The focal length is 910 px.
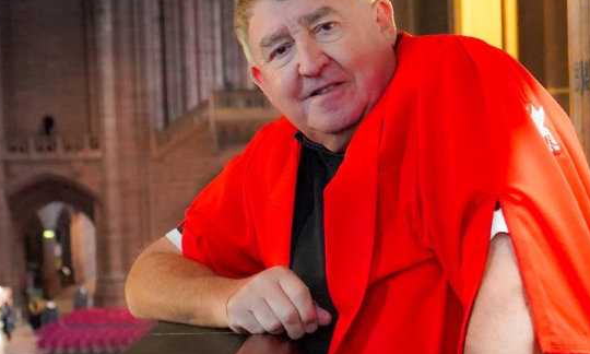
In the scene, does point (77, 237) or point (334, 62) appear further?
point (77, 237)

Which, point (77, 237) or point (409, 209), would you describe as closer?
point (409, 209)

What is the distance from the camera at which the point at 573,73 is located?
1694 mm

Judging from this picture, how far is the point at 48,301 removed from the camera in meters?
16.1

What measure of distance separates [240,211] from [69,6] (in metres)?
15.5

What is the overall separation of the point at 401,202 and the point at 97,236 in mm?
14973

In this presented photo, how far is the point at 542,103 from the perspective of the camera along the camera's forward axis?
3.47ft

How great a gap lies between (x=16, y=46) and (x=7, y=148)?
1.87 m

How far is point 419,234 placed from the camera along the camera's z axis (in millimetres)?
1024

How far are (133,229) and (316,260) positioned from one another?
14398 mm

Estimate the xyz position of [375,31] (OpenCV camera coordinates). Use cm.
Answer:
(10, -19, 119)

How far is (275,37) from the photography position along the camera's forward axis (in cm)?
118

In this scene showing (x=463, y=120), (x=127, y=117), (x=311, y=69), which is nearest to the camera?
(x=463, y=120)

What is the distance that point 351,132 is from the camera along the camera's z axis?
3.96 ft

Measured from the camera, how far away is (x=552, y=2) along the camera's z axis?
2.09m

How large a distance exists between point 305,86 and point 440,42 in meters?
0.20

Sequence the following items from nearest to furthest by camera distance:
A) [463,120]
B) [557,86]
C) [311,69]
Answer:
[463,120] → [311,69] → [557,86]

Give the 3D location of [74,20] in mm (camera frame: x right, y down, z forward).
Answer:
(-3850, -2742, 16054)

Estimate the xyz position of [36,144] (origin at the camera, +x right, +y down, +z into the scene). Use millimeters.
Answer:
(-4424, -551, 15690)

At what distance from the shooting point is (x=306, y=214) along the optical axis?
128 centimetres

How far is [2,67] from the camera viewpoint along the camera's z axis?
1607 cm

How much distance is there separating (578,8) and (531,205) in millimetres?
916

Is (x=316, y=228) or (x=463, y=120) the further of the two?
(x=316, y=228)
